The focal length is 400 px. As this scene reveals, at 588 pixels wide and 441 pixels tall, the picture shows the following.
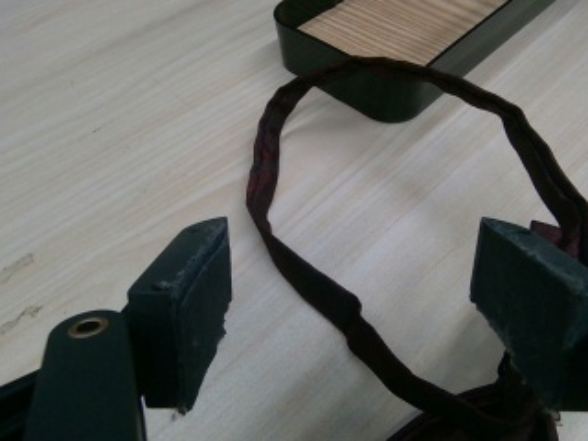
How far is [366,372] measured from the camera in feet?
0.45

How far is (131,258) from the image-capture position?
176 millimetres

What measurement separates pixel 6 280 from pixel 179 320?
14.8cm

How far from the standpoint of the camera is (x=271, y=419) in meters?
0.13

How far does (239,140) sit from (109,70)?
0.11 metres

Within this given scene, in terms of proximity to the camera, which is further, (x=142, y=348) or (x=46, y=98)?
(x=46, y=98)

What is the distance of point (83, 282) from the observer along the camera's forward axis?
17.1 cm

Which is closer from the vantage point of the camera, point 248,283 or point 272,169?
point 248,283

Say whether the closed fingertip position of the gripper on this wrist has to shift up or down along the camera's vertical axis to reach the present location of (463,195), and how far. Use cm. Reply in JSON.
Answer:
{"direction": "up", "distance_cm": 1.9}

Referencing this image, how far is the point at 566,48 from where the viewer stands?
8.97 inches

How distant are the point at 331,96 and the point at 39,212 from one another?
0.518 ft

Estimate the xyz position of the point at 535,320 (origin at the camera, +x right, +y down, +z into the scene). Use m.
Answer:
(0.047, 0.019, 0.074)

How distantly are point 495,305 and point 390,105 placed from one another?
0.13m

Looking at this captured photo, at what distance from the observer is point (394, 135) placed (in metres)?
0.20

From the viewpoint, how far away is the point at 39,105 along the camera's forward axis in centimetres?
24.3

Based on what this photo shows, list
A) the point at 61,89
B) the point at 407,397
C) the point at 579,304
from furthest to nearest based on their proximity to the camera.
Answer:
the point at 61,89 → the point at 407,397 → the point at 579,304

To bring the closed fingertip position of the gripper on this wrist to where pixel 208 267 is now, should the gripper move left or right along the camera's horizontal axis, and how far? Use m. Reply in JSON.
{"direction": "left", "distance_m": 0.034}

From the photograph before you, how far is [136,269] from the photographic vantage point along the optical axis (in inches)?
6.79

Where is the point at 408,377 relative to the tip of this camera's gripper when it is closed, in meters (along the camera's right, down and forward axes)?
(0.023, 0.046, 0.021)

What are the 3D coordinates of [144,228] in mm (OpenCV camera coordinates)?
(-67, 4, 184)

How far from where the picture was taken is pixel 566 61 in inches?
8.69

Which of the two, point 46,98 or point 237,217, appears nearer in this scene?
point 237,217

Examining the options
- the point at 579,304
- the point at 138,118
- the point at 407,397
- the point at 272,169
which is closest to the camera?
the point at 579,304

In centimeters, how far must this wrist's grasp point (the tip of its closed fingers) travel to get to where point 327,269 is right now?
5.1

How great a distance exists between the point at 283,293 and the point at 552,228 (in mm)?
112

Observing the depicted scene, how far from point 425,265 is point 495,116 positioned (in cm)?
9.9

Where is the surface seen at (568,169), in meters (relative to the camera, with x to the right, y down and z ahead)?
(0.128, -0.024, 0.178)
